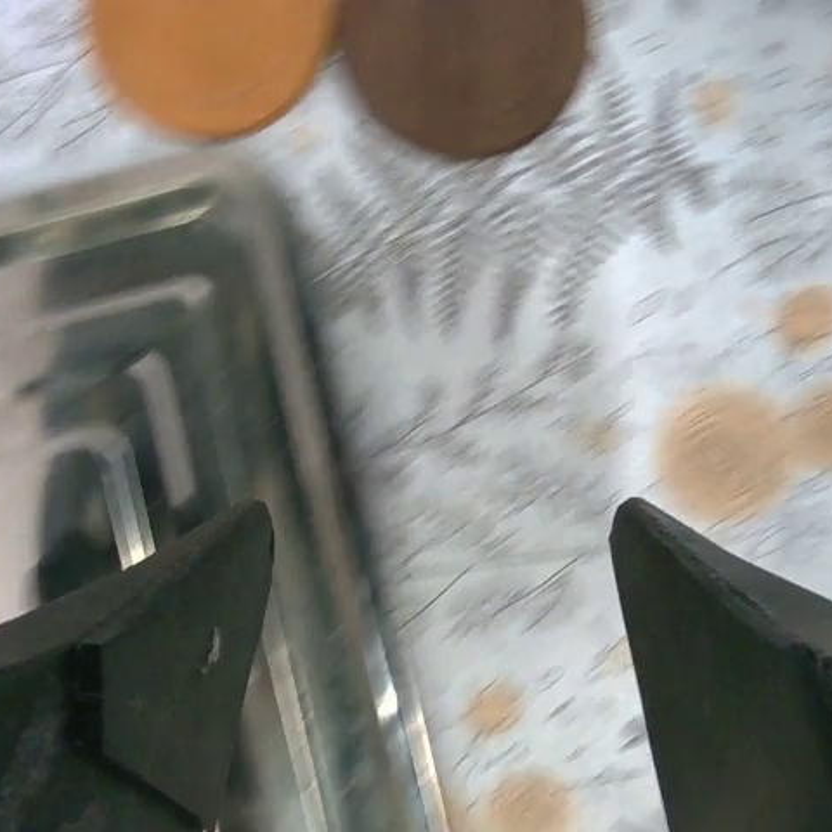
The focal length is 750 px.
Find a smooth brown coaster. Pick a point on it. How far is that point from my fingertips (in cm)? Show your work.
Where the fingertips would meet: pixel (441, 517), depth ≈ 14.9 cm
Smooth brown coaster: pixel (467, 65), depth ≈ 25.7 cm
Ahead = object depth - fingertip depth = 25.7 - 14.9 = 10.8 cm
Right of the fingertips ≈ 0.8 cm
Down from the fingertips ≈ -14.2 cm
Distance = √(ahead² + right² + down²) = √(10.8² + 0.8² + (-14.2)²) = 17.9 cm
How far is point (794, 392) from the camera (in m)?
0.255
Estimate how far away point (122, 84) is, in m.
0.265
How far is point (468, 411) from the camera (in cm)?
26.1
